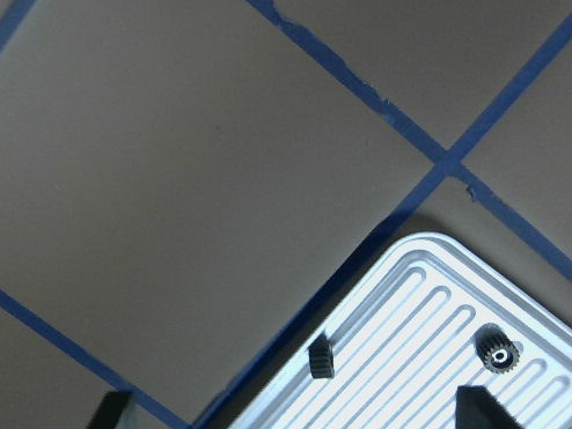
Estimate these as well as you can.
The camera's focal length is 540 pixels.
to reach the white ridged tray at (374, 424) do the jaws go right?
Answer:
yes
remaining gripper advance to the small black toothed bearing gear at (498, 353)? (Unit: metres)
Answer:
Approx. 0.161m.
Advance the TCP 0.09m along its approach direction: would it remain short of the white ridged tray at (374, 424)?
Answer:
yes
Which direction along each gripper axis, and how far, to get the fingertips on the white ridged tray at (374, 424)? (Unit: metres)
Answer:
You'd move 0.067m right, 0.104m down and 0.179m forward.
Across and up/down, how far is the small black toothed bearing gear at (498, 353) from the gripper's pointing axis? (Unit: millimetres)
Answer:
Move the gripper 136mm right and 48mm down.
